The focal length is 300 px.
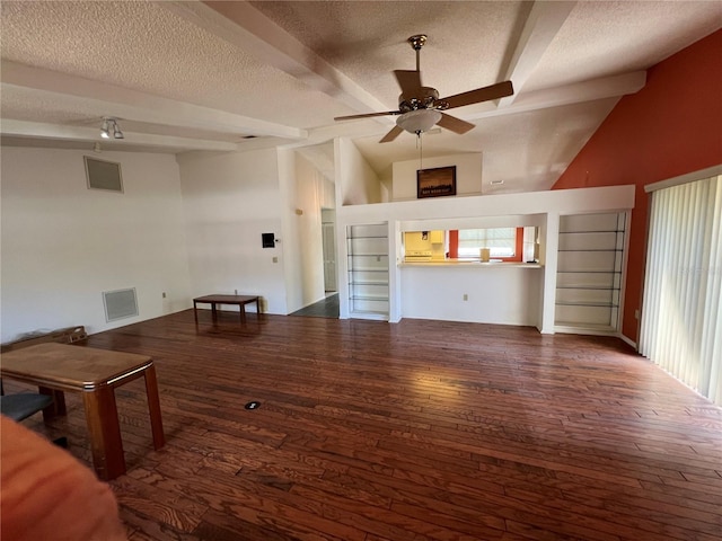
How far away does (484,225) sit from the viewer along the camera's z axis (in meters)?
4.82

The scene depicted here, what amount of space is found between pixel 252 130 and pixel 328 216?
3.89 meters

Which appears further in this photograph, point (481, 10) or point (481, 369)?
point (481, 369)

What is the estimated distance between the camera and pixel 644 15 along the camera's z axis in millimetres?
2393

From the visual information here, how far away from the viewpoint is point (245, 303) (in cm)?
567

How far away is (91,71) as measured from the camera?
2855mm

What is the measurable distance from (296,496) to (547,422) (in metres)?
1.99

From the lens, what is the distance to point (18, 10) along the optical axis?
2.02 m

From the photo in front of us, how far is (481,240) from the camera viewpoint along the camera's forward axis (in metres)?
8.51

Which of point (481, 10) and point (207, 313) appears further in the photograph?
point (207, 313)

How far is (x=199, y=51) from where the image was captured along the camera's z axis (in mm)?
2672

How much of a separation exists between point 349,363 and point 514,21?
3705 millimetres

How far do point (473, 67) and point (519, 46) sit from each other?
0.58 metres

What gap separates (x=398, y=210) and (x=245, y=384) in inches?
136

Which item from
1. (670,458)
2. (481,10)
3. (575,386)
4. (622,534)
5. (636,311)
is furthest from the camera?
(636,311)

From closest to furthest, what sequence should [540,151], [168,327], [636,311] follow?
1. [636,311]
2. [168,327]
3. [540,151]

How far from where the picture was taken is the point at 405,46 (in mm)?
2816

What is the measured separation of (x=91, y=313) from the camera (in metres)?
5.10

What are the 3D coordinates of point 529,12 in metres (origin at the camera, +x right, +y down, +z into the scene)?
(1.35, -2.06, 2.38)

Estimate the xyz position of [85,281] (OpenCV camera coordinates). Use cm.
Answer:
(-464, 18, 501)

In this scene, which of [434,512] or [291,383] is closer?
[434,512]

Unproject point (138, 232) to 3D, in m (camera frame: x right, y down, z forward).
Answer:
(-4.32, -0.73, 5.77)

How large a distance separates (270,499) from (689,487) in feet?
8.11
